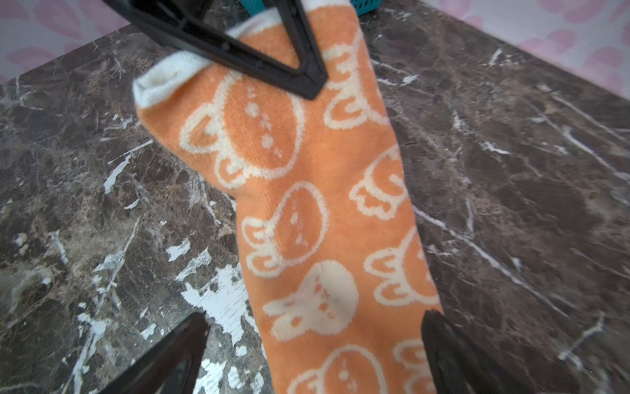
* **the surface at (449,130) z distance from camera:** 26.0 cm.
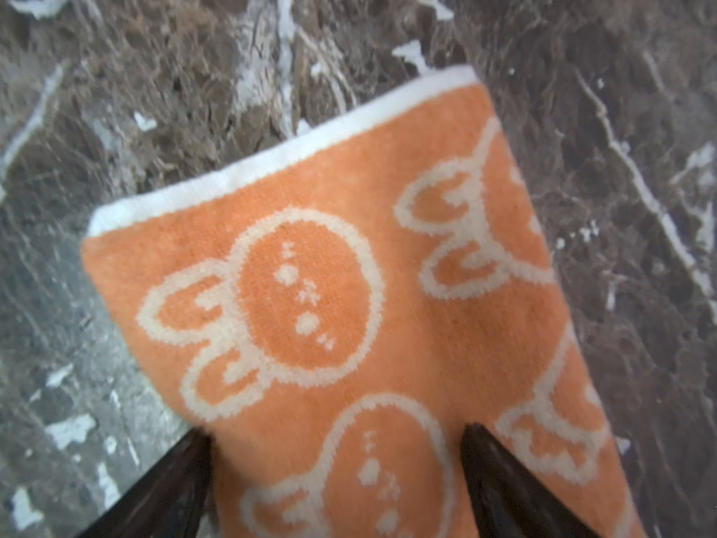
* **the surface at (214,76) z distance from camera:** 9.9 cm.
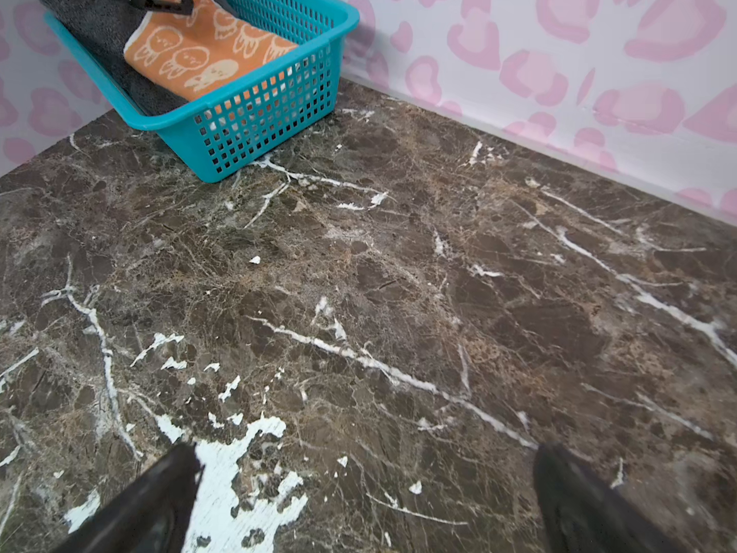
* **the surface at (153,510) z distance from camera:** 8.0 cm.
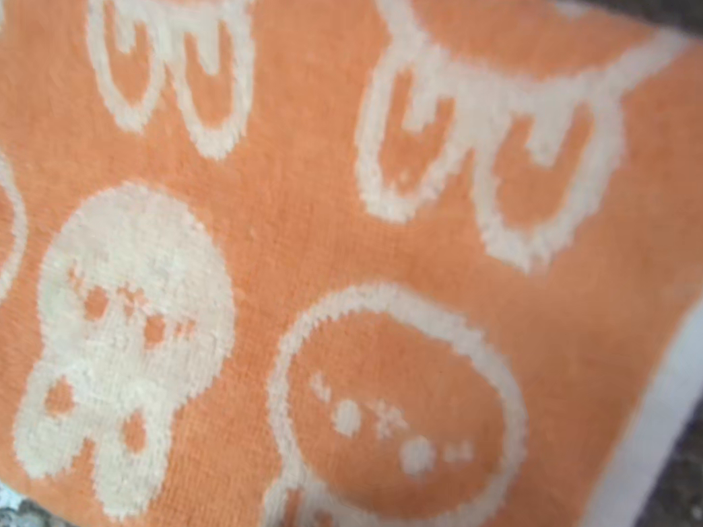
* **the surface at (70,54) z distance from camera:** 9.8 cm.
